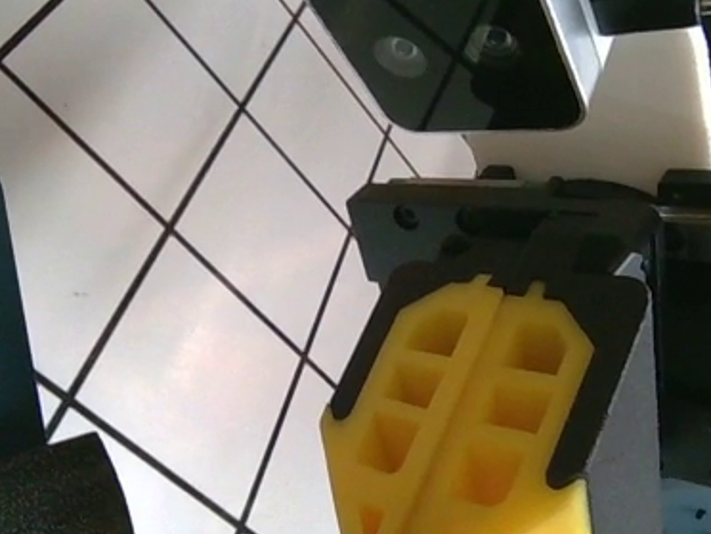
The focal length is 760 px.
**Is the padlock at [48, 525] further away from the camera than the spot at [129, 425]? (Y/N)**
N

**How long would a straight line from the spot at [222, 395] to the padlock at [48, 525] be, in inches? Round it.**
9

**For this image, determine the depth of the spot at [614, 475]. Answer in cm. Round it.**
12

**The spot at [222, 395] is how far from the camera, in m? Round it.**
0.35

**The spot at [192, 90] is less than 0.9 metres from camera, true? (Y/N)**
Y

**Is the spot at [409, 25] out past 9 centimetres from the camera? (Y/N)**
Y

